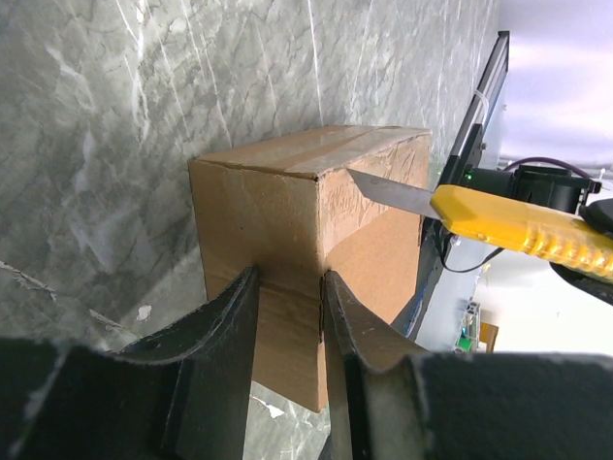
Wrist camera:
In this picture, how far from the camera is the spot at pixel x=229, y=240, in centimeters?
About 15.0 centimeters.
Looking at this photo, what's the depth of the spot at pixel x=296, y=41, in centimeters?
About 18.8 centimeters.
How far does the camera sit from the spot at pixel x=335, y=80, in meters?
About 0.224 meters.
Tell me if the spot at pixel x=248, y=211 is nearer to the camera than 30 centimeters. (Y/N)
Y.
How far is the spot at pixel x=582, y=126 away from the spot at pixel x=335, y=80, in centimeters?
About 68.1 centimeters.
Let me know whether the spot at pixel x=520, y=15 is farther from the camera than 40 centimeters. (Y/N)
Y.
